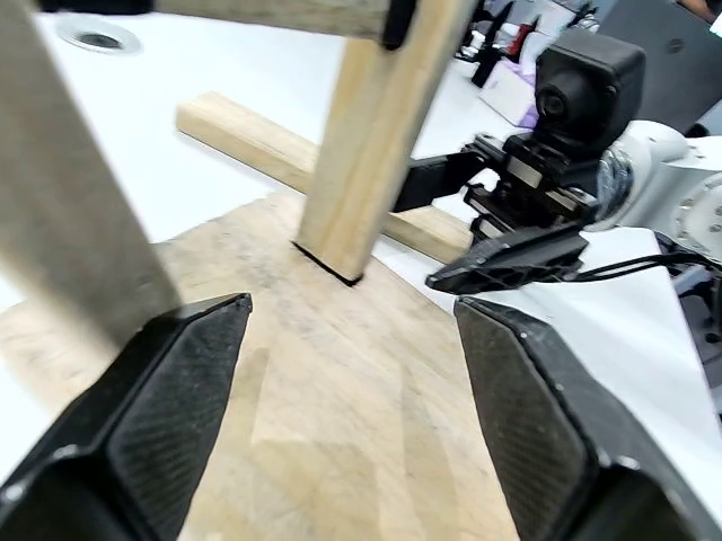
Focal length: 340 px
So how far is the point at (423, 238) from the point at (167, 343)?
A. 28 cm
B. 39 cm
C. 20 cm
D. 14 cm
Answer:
C
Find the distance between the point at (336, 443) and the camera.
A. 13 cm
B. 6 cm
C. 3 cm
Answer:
A
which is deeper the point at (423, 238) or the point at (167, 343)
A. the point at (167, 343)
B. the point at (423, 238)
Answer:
B
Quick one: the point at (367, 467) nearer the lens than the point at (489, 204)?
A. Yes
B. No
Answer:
A
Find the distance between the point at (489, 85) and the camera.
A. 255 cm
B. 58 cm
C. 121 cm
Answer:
B
